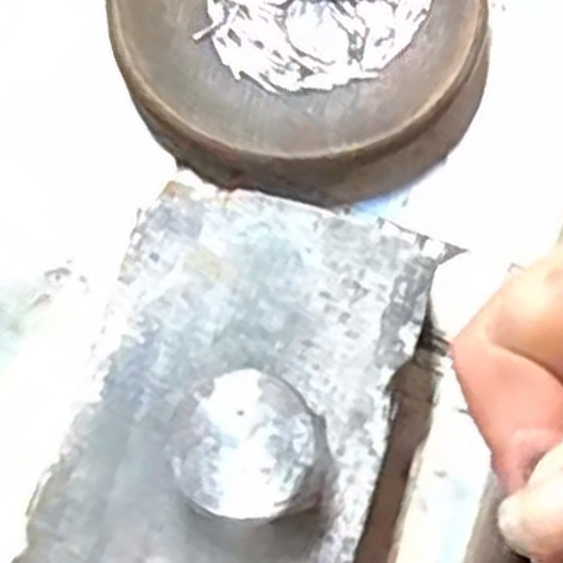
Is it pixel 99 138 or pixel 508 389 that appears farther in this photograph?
pixel 99 138

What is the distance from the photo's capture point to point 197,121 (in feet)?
1.038

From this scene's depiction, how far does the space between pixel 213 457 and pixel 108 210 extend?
0.107 meters

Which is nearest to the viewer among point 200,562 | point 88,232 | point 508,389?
point 508,389

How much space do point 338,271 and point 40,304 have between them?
0.095 m

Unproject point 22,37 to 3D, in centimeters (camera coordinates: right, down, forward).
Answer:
(-8.3, -7.9, 34.6)

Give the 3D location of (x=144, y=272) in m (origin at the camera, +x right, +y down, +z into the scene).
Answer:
(-0.036, -0.002, 0.281)

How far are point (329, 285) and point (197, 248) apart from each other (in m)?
0.036

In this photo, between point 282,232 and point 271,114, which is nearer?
point 282,232

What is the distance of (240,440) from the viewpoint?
0.248 meters

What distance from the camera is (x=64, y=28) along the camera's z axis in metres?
0.347

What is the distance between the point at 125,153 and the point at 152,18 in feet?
0.140

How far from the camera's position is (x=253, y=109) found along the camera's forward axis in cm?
32.5

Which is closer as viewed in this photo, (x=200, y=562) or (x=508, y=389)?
(x=508, y=389)

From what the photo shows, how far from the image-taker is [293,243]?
0.282m

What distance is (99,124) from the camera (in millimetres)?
335

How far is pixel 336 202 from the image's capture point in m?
0.325

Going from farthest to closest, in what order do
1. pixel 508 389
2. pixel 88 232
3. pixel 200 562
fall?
pixel 88 232 > pixel 200 562 > pixel 508 389

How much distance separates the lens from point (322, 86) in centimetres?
33.0

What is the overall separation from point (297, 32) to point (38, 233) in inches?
4.00

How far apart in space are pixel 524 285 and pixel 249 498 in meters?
0.081

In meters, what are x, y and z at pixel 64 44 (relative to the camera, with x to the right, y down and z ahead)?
(-0.069, -0.076, 0.345)

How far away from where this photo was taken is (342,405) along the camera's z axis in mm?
269
